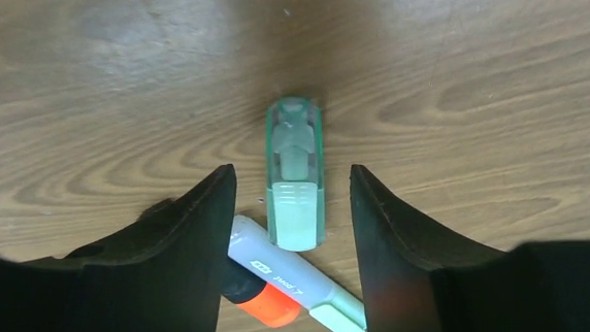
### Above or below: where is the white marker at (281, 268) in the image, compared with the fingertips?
below

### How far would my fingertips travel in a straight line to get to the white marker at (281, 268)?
81 mm

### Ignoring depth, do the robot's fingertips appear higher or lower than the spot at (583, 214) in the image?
higher

